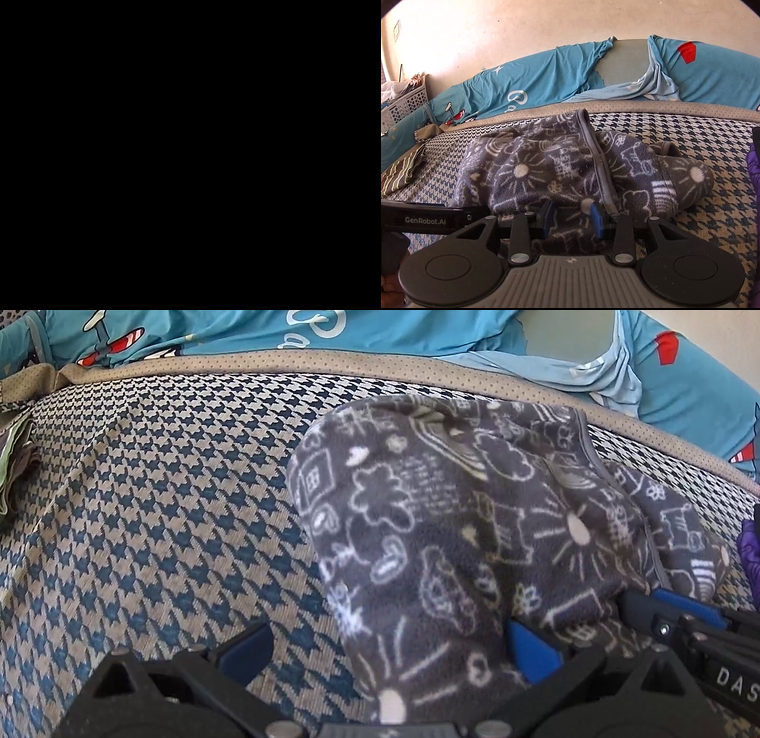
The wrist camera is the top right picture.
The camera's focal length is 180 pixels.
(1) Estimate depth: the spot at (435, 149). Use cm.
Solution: I'd estimate 50.3 cm.
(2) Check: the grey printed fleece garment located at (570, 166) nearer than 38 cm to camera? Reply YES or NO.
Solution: YES
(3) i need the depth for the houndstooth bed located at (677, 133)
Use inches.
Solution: Maybe 10.5 in.
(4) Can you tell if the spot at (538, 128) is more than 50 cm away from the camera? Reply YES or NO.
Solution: NO
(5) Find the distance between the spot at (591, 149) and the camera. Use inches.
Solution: 7.9 in or so.
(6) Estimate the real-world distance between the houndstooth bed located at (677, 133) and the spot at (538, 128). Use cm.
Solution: They're about 23.4 cm apart.
